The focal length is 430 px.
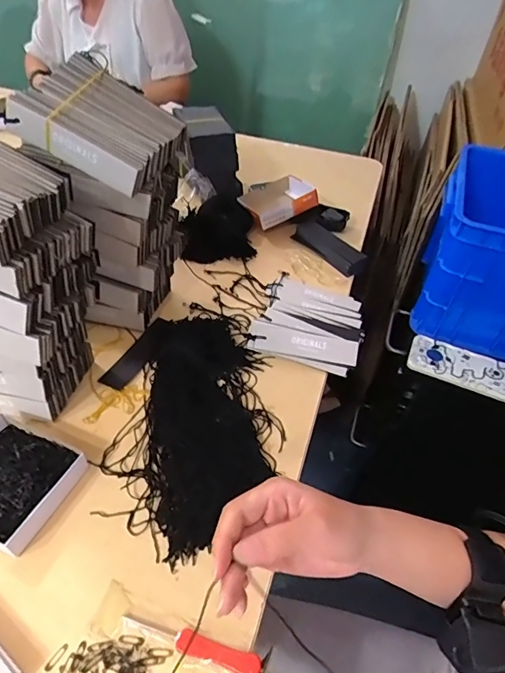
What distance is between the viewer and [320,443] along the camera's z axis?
1219 mm

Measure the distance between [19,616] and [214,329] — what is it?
1.095 ft

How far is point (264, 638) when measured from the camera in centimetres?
49.3

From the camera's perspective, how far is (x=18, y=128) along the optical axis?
402mm

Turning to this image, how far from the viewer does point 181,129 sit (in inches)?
17.42

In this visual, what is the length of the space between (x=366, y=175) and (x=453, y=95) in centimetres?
74.8

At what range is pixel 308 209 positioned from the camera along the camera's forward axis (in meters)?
0.71

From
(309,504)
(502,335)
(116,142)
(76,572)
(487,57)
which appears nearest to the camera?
(309,504)

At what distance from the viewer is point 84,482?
16.34 inches

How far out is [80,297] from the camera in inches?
16.76

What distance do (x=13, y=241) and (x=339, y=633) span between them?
53.7 cm

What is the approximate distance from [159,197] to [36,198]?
17.3cm

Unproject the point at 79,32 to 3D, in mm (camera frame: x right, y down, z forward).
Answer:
(-490, -859, 1237)

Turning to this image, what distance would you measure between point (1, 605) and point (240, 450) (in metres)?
0.23

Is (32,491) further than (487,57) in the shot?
No

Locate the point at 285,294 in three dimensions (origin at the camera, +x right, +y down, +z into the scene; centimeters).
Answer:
(4.6, -6.0, 61.2)

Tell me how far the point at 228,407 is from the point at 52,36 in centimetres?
137.2

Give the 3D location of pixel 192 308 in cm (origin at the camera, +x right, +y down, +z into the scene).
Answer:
(-8.2, -3.9, 59.7)

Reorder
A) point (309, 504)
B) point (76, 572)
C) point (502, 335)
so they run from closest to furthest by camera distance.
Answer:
point (309, 504), point (76, 572), point (502, 335)

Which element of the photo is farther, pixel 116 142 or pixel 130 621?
pixel 116 142

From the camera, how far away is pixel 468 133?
1.30m

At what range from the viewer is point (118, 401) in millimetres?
482

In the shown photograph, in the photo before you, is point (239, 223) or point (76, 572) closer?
point (76, 572)
